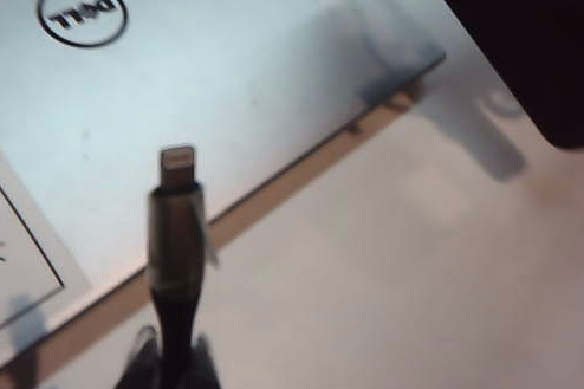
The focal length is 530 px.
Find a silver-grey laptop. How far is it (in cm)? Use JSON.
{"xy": [116, 8], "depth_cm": 25.4}
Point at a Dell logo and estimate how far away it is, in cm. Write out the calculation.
Location: (79, 11)
Opposite edges: (37, 13), (127, 13)
Size in pixels = 127 − 37 = 90 px
Real size ≈ 4.0 cm
Depth = focal length × real size / size in pixels = 530 × 4.0 / 90 = 23.6 cm
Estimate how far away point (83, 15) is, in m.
0.247
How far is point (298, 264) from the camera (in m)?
0.237
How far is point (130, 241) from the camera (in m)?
0.203
